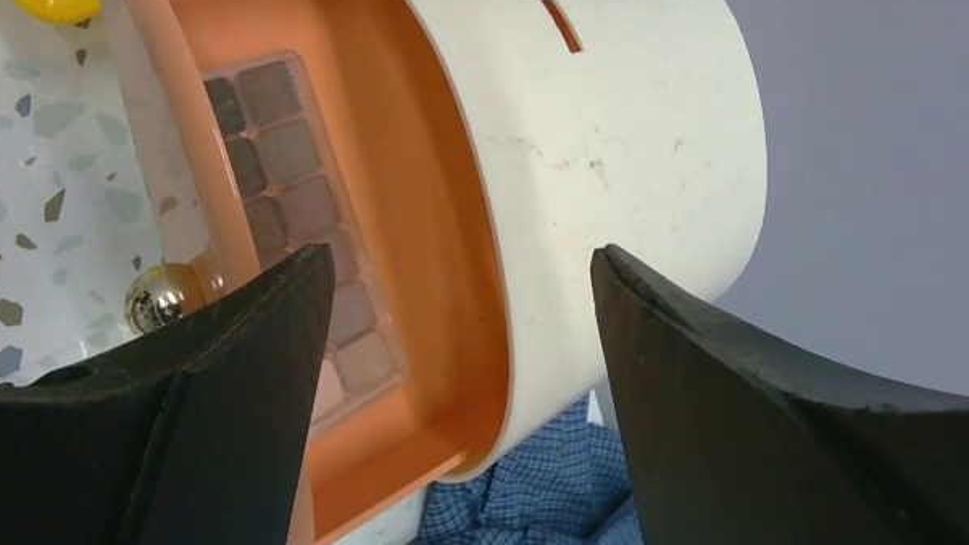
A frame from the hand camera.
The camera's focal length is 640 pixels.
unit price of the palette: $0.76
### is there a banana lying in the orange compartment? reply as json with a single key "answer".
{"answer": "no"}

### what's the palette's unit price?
$0.76

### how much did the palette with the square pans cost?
can't tell what it cost from a photo.

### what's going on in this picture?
two dark gripper fingers are over an open orange compartment with a curved white cover, which holds a palette of brownish squares, with a speckled surface on one side and blue checked cloth below.

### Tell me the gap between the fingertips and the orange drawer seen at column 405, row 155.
109 mm

